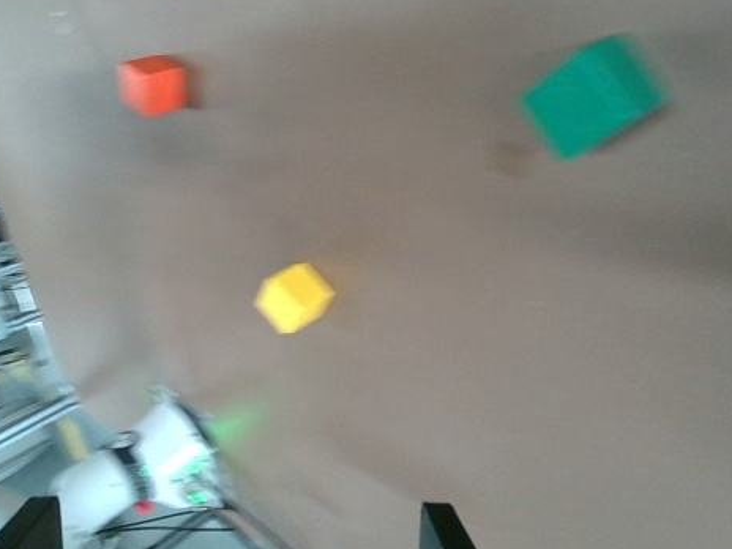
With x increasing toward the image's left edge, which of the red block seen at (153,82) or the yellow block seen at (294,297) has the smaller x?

the yellow block

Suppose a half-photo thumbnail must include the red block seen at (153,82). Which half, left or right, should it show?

left

